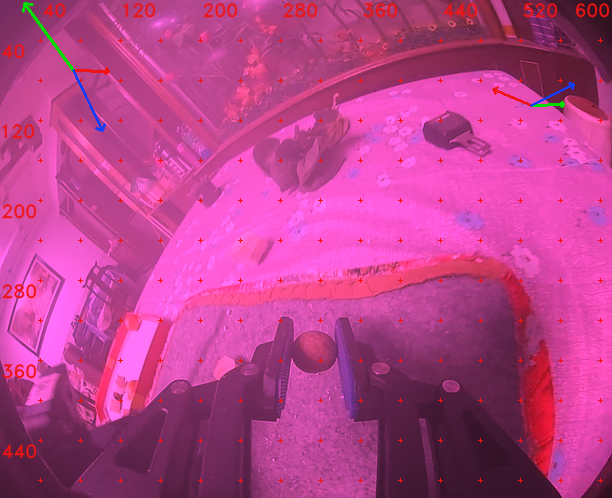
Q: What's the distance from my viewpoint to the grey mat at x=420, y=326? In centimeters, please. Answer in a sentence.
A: Judging by eye, the grey mat at x=420, y=326 is 12.9cm from the camera.
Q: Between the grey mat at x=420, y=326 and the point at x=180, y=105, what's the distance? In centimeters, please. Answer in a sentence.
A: A straight line from the grey mat at x=420, y=326 to the point at x=180, y=105 would be 165.6cm long.
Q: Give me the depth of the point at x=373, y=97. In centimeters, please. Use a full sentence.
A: The camera's distance to the point at x=373, y=97 comes out to 38.1cm.
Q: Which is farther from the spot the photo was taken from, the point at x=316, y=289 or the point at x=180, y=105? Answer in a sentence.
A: Between the point at x=316, y=289 and the point at x=180, y=105, the one lying at greater depth is the point at x=180, y=105.
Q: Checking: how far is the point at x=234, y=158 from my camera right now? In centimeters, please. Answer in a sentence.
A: The estimated depth of the point at x=234, y=158 from the camera is 67.8cm.
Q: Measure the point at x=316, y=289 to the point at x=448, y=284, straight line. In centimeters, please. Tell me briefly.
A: The point at x=316, y=289 and the point at x=448, y=284 are 10.0cm apart.
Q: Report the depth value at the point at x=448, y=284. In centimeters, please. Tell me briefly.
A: The point at x=448, y=284 appears at a camera distance of 12.5cm.
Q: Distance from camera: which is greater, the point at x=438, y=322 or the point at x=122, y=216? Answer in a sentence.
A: Of the two, the point at x=438, y=322 and the point at x=122, y=216, the farther is the point at x=122, y=216.
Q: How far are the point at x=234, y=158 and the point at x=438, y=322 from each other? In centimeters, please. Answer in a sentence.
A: Measured in 3D, the distance from the point at x=234, y=158 to the point at x=438, y=322 is 74.6cm.
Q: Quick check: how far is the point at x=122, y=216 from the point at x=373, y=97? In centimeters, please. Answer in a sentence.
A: Measured in 3D, the distance from the point at x=122, y=216 to the point at x=373, y=97 is 411.1cm.
